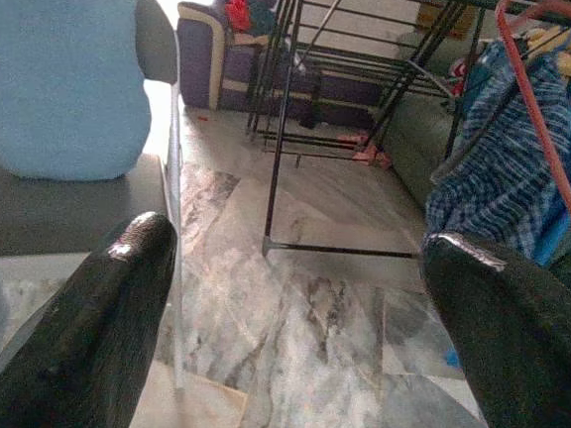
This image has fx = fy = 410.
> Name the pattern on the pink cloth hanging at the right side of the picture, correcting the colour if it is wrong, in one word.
Blue
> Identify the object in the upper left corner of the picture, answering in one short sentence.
It is a blue cushion.
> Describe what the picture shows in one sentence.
A room with a marbled tile floor holds a dark metal rack, a blue cushion on a seat at the left, and a plaid cloth hanging at the right, with two dark gripper fingers in the foreground.
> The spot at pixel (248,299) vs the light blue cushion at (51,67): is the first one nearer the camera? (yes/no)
no
